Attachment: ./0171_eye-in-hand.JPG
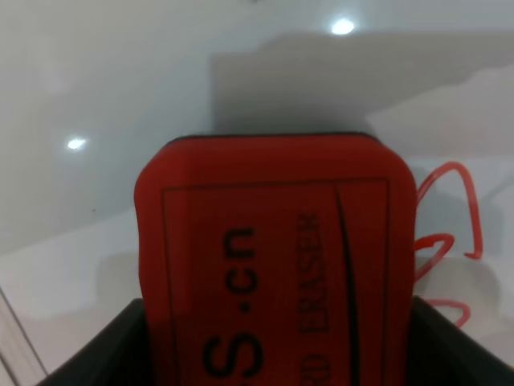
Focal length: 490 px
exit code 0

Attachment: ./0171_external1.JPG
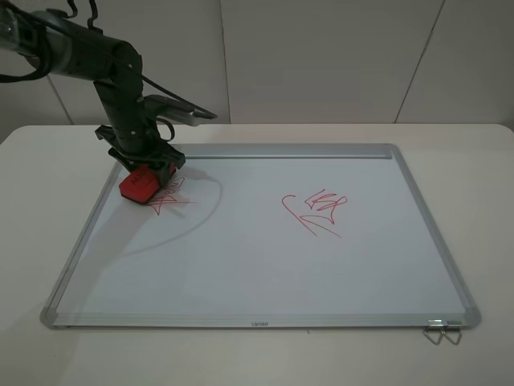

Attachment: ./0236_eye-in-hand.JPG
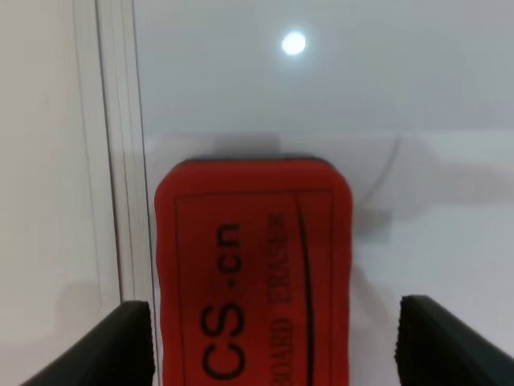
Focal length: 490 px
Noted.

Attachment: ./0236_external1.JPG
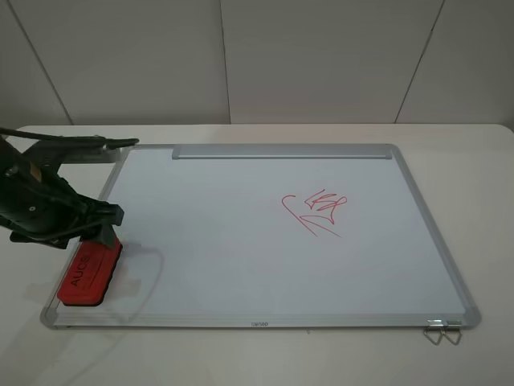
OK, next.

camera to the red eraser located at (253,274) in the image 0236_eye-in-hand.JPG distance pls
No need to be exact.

About 15 cm from the camera.

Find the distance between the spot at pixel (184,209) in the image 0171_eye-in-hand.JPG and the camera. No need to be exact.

The spot at pixel (184,209) in the image 0171_eye-in-hand.JPG sits about 9 cm away.

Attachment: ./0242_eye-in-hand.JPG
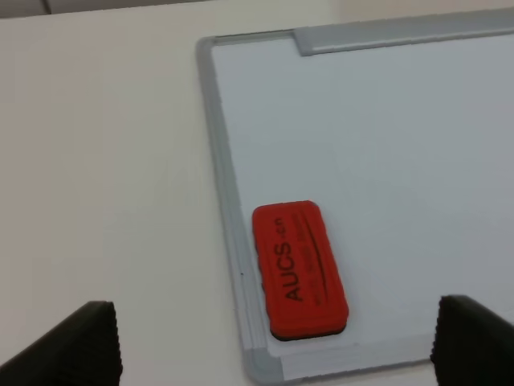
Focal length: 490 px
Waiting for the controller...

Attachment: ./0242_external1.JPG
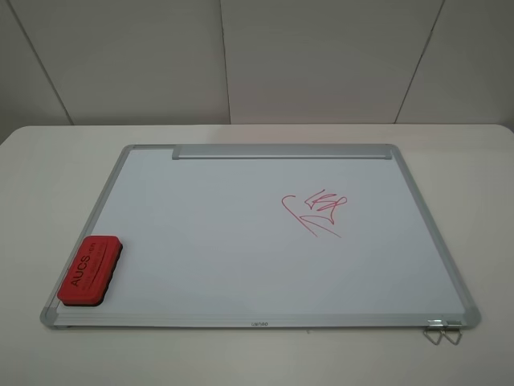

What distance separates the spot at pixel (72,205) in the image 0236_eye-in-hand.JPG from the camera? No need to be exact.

16 cm or so.

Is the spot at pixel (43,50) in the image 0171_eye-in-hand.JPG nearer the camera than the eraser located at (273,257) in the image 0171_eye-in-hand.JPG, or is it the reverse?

The eraser located at (273,257) in the image 0171_eye-in-hand.JPG is nearer the lens.

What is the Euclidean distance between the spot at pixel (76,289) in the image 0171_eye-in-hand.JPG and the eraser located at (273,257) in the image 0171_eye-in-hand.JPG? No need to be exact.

7 cm or so.

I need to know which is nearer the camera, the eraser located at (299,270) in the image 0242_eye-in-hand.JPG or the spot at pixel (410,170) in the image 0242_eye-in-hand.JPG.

The eraser located at (299,270) in the image 0242_eye-in-hand.JPG, I think.

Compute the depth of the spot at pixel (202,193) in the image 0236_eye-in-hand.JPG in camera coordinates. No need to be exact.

I'd estimate 14 cm.

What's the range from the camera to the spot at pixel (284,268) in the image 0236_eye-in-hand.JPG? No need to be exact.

It's roughly 15 cm from the lens.

